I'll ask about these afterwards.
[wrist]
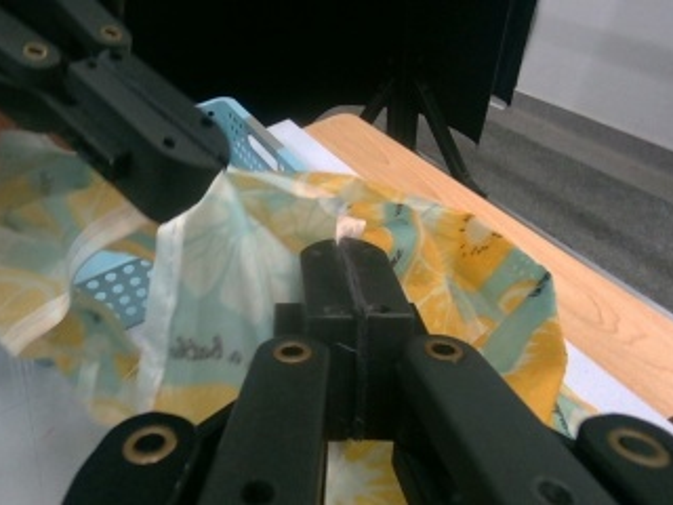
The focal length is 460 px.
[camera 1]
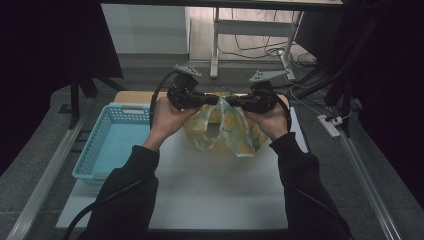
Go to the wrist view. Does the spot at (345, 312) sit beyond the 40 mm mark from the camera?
Yep.
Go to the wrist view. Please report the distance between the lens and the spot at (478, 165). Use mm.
1603 mm.
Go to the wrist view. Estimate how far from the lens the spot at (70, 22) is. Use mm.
112 mm.
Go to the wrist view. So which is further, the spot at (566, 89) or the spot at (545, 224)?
The spot at (566, 89).
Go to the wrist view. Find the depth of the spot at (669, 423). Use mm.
336 mm.
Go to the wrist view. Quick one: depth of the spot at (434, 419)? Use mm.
62 mm.
